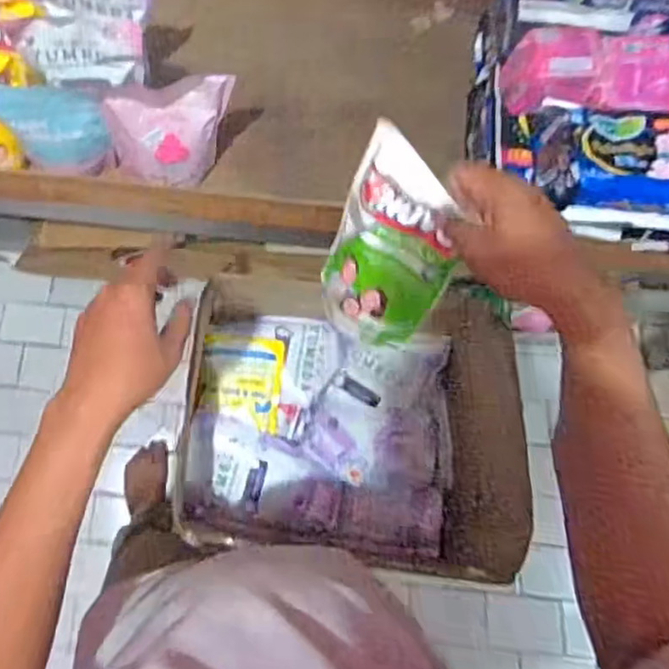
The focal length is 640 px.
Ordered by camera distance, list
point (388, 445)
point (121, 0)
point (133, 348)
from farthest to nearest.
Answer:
1. point (388, 445)
2. point (121, 0)
3. point (133, 348)

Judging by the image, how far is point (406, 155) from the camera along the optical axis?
49.9 centimetres

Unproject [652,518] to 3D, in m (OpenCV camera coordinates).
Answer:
(0.186, 0.105, 0.475)

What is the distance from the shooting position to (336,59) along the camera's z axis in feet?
2.667

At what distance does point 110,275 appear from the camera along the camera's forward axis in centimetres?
103.7

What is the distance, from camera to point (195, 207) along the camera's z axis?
2.372 ft

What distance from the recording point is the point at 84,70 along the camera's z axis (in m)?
0.592

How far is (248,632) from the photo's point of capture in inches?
16.45

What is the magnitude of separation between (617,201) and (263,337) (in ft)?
1.516

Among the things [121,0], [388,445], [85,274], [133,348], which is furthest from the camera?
[85,274]

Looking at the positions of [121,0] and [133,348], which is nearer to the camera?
[133,348]

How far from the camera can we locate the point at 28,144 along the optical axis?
609mm

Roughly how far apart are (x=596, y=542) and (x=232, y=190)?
1.577 feet

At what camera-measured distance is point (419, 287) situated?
1.846 ft

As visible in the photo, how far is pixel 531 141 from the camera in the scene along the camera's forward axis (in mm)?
729

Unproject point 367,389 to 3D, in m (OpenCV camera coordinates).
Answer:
(0.033, 0.065, 0.921)

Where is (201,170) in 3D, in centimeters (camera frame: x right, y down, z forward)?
(-15.2, -18.8, 69.7)

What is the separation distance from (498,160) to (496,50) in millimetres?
149

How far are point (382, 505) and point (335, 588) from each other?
429 mm

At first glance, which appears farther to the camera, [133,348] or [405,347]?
[405,347]

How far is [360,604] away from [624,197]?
0.443 metres

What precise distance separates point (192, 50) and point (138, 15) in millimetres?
213

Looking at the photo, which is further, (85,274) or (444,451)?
(85,274)
